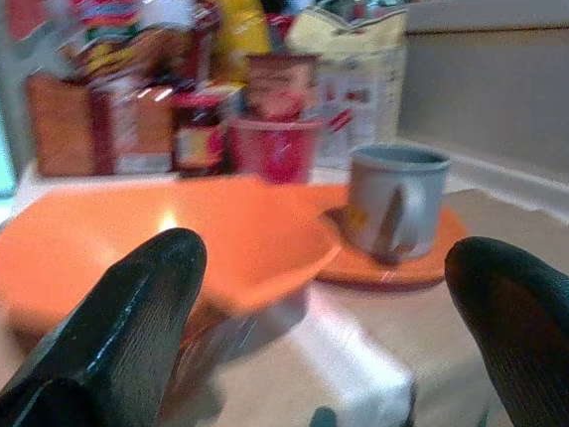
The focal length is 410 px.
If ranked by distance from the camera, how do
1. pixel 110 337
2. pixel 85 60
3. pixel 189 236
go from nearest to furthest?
pixel 110 337
pixel 189 236
pixel 85 60

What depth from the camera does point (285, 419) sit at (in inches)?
7.36

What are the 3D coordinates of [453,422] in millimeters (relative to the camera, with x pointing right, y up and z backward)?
(104, -129, -240)

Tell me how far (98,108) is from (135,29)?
0.105 metres

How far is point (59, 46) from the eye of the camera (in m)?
0.483

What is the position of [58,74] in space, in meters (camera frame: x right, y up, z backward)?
(-0.271, 0.166, -0.486)

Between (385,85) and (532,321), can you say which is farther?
(385,85)

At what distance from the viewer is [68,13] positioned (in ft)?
1.513

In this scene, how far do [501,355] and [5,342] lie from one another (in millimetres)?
254

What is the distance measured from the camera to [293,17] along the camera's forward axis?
0.618 metres

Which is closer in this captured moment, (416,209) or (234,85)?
(416,209)

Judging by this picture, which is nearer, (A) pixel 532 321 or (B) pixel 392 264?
(A) pixel 532 321

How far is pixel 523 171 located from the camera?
49.9 cm

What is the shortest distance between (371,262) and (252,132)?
24.3 centimetres

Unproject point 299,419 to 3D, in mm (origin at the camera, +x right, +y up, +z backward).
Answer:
(7, -98, -187)

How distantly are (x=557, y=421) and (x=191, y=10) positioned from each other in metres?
0.538

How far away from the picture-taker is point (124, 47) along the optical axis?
1.596ft

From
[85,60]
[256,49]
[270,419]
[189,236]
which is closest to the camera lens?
[189,236]

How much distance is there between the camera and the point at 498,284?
0.078 meters

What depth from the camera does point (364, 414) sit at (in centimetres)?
20.3

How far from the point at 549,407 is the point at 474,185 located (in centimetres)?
53.5

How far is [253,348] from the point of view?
23.1cm

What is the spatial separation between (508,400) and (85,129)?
52.9 centimetres
